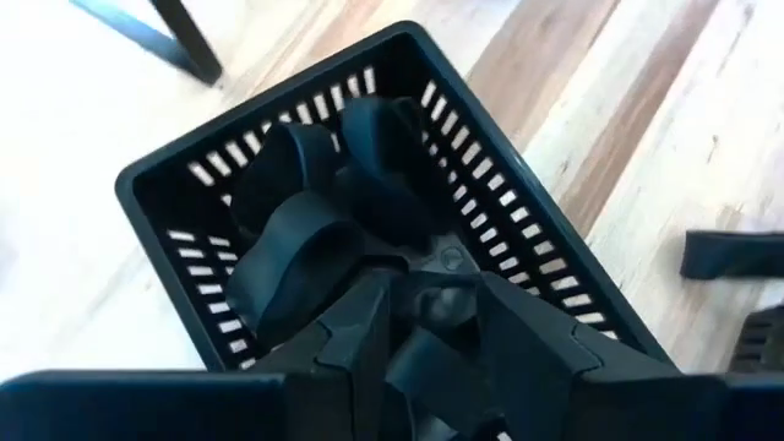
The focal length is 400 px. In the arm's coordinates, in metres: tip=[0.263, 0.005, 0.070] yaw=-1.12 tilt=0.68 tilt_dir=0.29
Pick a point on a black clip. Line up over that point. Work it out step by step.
Black clip: pixel (430, 359)
Going straight down, the gripper lands at: (413, 305)
Gap right in the picture ~ 0.002 m
Gap up in the picture ~ -0.018 m
Picture right, in the arm's axes = (cos(yaw), sin(yaw)) = (cos(-1.12), sin(-1.12)) = (0.436, -0.900)
Picture up, in the arm's axes = (-sin(yaw), cos(yaw)) = (0.900, 0.436)
Move = gap right * picture right + gap up * picture up = 0.002 * (0.436, -0.900) + (-0.018) * (0.900, 0.436) = (-0.015, -0.010) m
Goal = tip + move = (0.263, 0.005) + (-0.015, -0.010) = (0.248, -0.005) m
Length of the move = sqrt((-0.015)**2 + (-0.010)**2) = 0.018 m
Lined up to begin with (within 0.02 m)? 0.018 < 0.02, so yes
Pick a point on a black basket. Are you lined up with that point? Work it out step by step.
Black basket: pixel (184, 195)
Going straight down, the gripper lands at: (413, 305)
Gap right in the picture ~ -0.080 m
Gap up in the picture ~ 0.035 m
Picture right, in the arm's axes = (cos(yaw), sin(yaw)) = (cos(-1.12), sin(-1.12)) = (0.436, -0.900)
Picture up, in the arm's axes = (-sin(yaw), cos(yaw)) = (0.900, 0.436)
Move = gap right * picture right + gap up * picture up = -0.080 * (0.436, -0.900) + 0.035 * (0.900, 0.436) = (-0.003, 0.087) m
Goal = tip + move = (0.263, 0.005) + (-0.003, 0.087) = (0.260, 0.092) m
Length of the move = sqrt((-0.003)**2 + 0.087**2) = 0.087 m
Lined up (within 0.02 m)? 0.087 >= 0.02, so no
